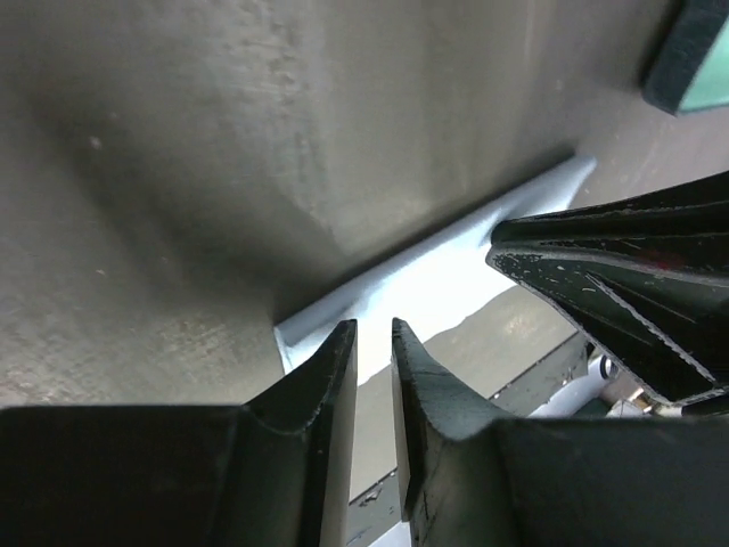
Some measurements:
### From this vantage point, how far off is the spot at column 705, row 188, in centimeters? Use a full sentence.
In this image, the depth of the spot at column 705, row 188 is roughly 12.5 centimeters.

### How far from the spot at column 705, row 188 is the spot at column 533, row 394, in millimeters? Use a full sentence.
Between the spot at column 533, row 394 and the spot at column 705, row 188, the distance is 319 millimeters.

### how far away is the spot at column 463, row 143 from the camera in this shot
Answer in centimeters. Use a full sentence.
In camera coordinates, the spot at column 463, row 143 has a depth of 13.2 centimeters.

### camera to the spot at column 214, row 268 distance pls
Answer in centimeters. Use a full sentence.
From the viewpoint of this photo, the spot at column 214, row 268 is 10.7 centimeters away.

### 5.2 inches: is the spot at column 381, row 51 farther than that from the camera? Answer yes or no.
No.

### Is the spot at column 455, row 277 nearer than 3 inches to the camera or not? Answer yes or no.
No.

